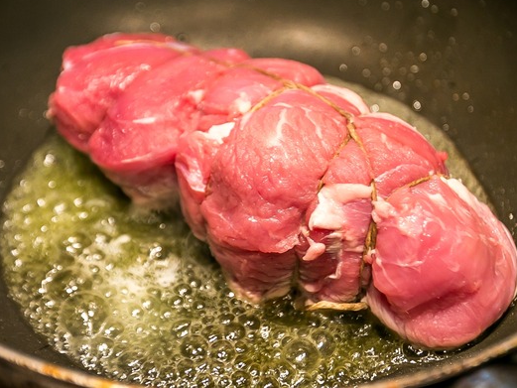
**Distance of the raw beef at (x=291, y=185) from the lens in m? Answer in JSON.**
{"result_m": 0.337}

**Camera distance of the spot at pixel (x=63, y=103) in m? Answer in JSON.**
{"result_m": 0.380}

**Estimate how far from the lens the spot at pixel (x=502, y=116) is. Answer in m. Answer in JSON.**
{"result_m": 0.402}

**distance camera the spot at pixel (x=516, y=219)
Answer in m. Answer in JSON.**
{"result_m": 0.380}

